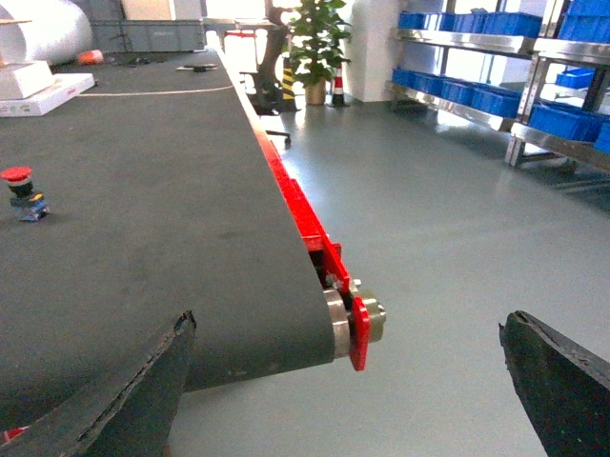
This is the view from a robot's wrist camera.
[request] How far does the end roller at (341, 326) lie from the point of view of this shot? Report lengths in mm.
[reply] 441
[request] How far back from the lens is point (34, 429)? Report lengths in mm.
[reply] 62
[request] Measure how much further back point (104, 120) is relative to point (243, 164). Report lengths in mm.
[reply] 297
